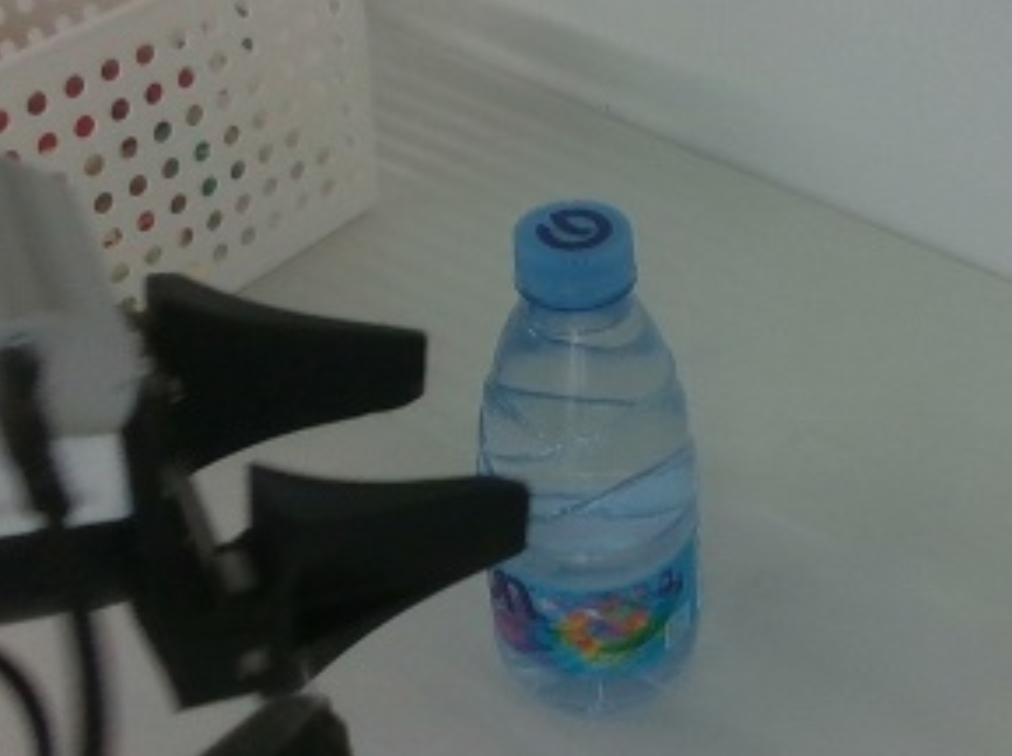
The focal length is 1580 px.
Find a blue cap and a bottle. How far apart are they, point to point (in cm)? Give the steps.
Blue cap: pixel (572, 236), depth: about 40.7 cm
Bottle: pixel (597, 600), depth: about 44.9 cm
Difference in the image plane: about 9.9 cm
Depth difference = 44.9 - 40.7 = 4.2 cm
Distance = sqrt(difference in the image plane^2 + depth difference^2) = sqrt(9.9^2 + 4.2^2) = 10.8 cm
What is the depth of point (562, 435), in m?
0.417
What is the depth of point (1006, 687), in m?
0.521
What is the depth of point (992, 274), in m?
0.712
